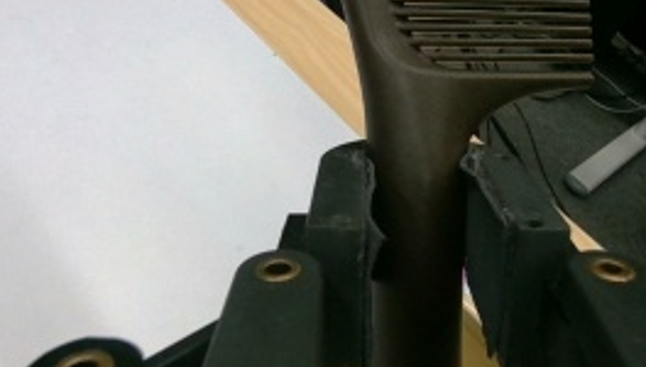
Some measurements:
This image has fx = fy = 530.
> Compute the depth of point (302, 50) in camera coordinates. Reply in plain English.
In this image, the depth of point (302, 50) is roughly 15.8 inches.
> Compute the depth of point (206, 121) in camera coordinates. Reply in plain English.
In this image, the depth of point (206, 121) is roughly 12.8 inches.
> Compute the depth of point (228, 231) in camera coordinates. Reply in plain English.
In this image, the depth of point (228, 231) is roughly 11.0 inches.
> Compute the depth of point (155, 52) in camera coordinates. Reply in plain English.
In this image, the depth of point (155, 52) is roughly 14.0 inches.
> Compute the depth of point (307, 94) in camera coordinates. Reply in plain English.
In this image, the depth of point (307, 94) is roughly 14.0 inches.
